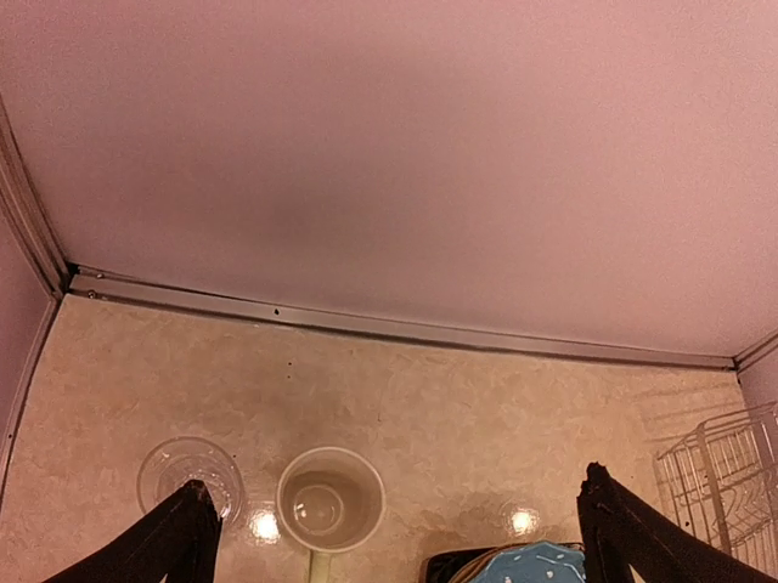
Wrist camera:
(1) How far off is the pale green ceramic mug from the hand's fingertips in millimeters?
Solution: 321
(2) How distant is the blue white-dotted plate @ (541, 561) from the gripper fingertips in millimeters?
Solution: 343
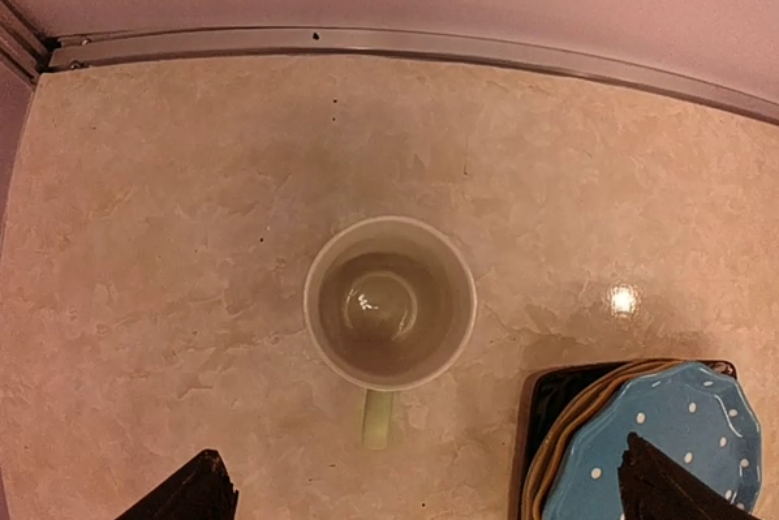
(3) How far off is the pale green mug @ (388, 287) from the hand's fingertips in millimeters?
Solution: 218
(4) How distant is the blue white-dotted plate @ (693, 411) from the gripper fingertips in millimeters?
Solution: 270
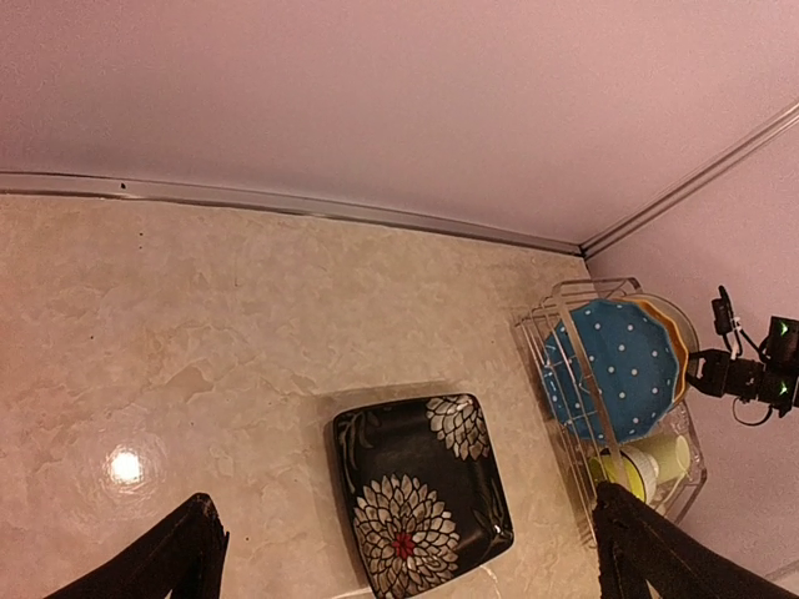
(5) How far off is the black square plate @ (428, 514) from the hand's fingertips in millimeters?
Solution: 366
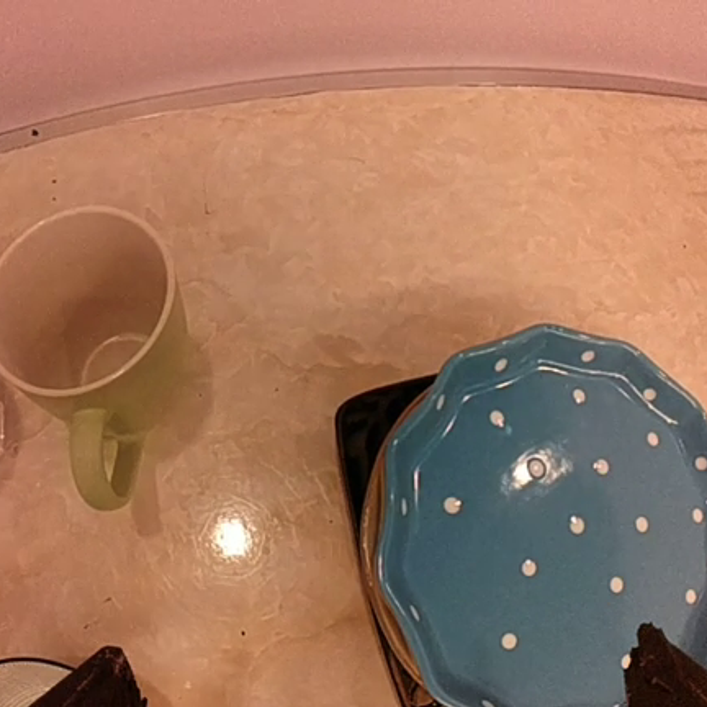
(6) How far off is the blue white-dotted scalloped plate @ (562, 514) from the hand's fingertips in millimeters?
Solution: 178
